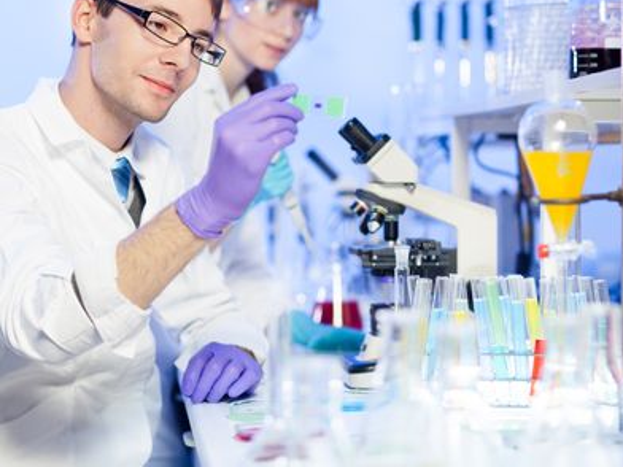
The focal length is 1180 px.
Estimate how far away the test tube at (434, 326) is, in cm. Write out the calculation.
Edge pixels: (444, 276), (431, 380)
Physical span ≈ 18.1 cm
Span in the image = √((444 − 431)² + (380 − 276)²) = 105 px
Depth = focal length × physical span / span in the image = 1180 × 18.1 / 105 = 203.4 cm
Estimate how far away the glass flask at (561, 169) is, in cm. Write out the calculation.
Edge pixels: (554, 76), (564, 242)
Physical span ≈ 23.0 cm
Span in the image = √((564 − 554)² + (242 − 76)²) = 166 px
Depth = focal length × physical span / span in the image = 1180 × 23.0 / 166 = 163.5 cm
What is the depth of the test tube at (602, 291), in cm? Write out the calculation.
Edge pixels: (600, 278), (602, 303)
Physical span ≈ 4.1 cm
Span in the image = √((602 − 600)² + (303 − 278)²) = 25 px
Depth = focal length × physical span / span in the image = 1180 × 4.1 / 25 = 193.5 cm
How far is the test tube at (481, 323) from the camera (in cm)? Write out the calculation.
Edge pixels: (475, 279), (488, 380)
Physical span ≈ 17.3 cm
Span in the image = √((488 − 475)² + (380 − 279)²) = 102 px
Depth = focal length × physical span / span in the image = 1180 × 17.3 / 102 = 200.1 cm
